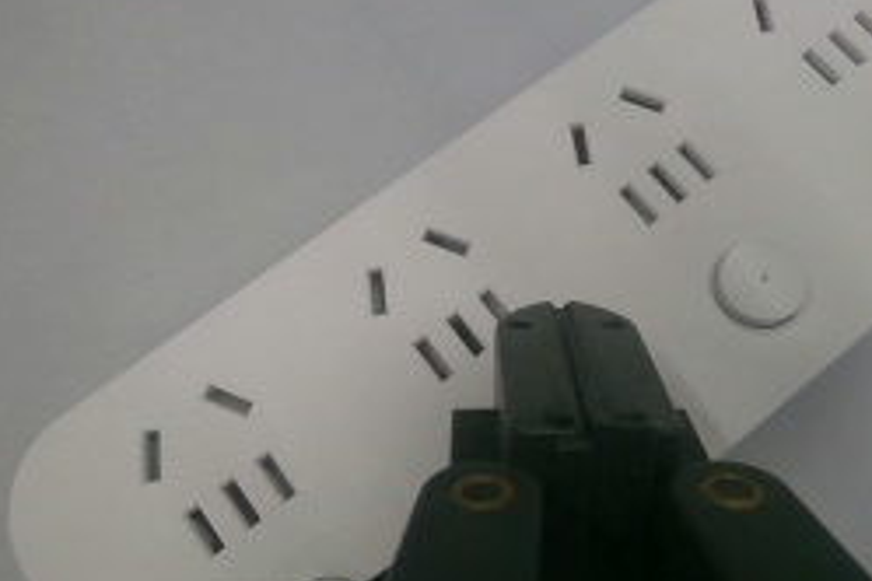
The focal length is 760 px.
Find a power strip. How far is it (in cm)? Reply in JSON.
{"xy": [730, 183], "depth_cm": 12.5}
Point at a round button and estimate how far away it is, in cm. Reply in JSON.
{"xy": [761, 288], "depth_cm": 11.9}
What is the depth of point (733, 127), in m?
0.128
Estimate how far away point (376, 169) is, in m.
0.160
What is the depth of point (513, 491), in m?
0.071
